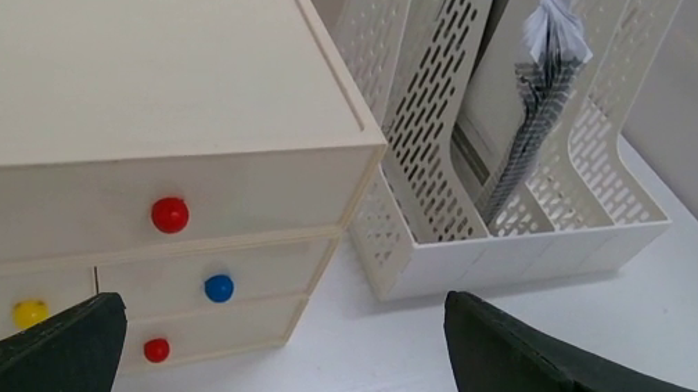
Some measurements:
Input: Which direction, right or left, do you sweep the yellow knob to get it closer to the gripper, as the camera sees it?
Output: right
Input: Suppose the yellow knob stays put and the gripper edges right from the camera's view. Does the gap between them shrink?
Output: no
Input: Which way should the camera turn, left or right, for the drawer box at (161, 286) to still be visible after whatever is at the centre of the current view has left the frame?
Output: left
